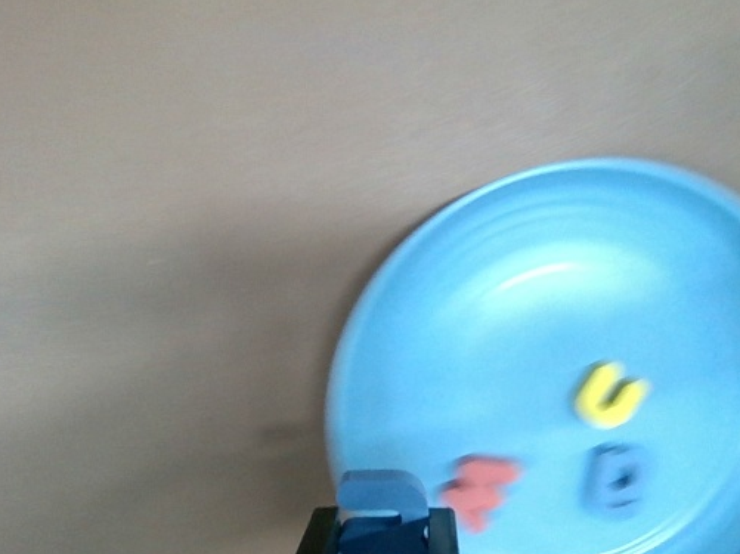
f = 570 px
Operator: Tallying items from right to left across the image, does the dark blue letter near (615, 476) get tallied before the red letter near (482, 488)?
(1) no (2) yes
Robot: (2)
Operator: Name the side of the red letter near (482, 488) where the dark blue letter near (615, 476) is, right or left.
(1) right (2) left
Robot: (1)
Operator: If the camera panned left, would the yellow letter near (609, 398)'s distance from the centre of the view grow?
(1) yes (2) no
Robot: (1)
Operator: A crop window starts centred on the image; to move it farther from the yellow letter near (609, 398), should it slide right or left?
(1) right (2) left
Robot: (2)
